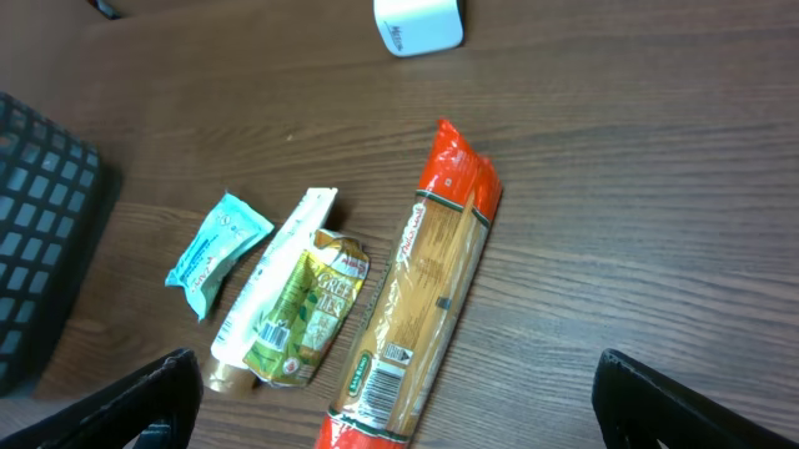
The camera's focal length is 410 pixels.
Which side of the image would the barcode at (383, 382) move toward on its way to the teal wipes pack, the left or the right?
left
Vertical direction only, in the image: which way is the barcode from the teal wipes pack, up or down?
down
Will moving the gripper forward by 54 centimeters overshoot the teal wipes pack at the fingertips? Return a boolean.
True
